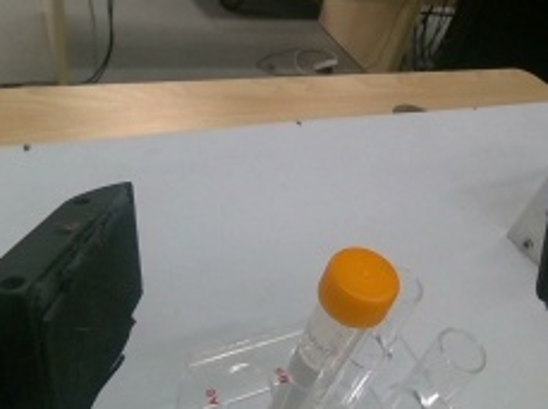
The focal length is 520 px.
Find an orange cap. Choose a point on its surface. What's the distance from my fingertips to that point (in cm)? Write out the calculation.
Where the fingertips would meet: pixel (332, 214), depth ≈ 11.2 cm
Orange cap: pixel (360, 283), depth ≈ 13.9 cm
Forward = object depth − fingertip depth = 13.9 − 11.2 = 2.7 cm
Right of the fingertips ≈ 1.0 cm
Down from the fingertips ≈ 1.9 cm
Straight-line distance = √(forward² + right² + down²) = √(2.7² + 1.0² + 1.9²) = 3.4 cm
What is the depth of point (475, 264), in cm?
34.0
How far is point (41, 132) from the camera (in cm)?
37.4
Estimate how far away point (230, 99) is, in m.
0.464
